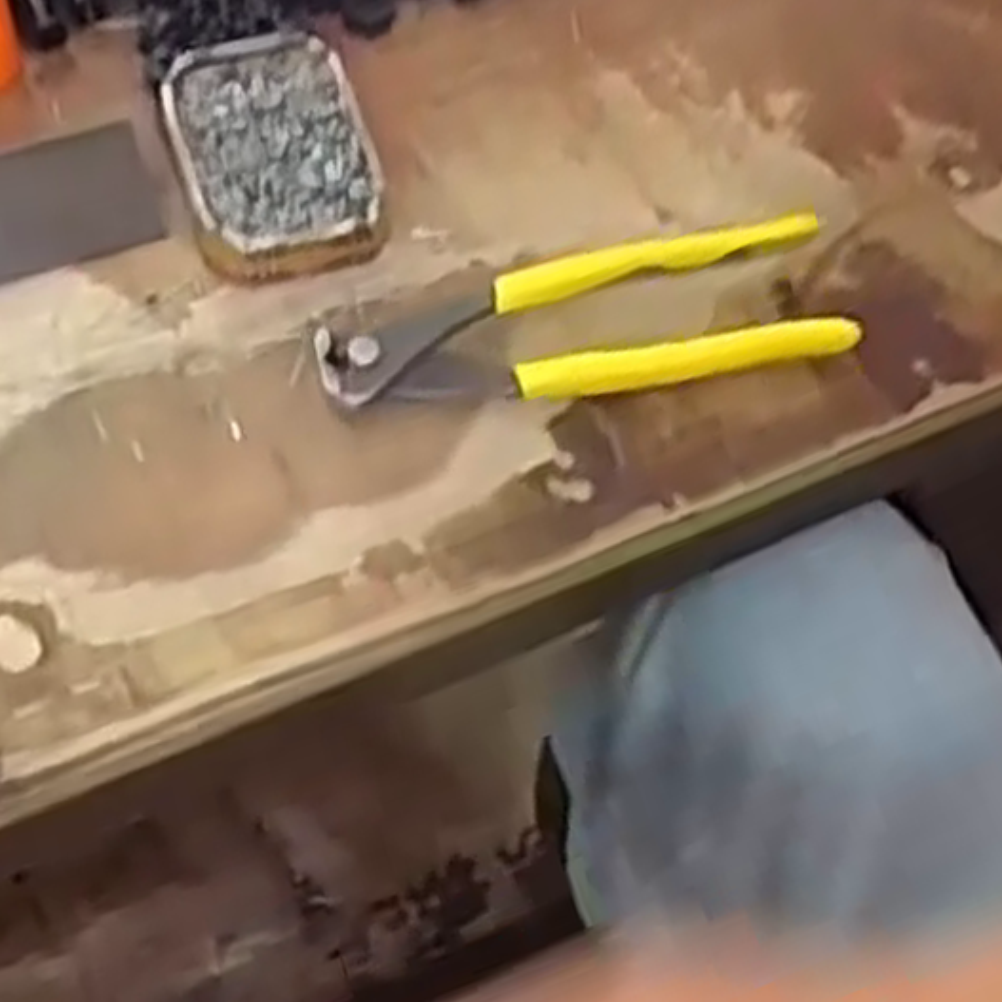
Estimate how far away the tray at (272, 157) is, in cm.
48.4
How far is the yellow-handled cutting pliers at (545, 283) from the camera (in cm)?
46.2
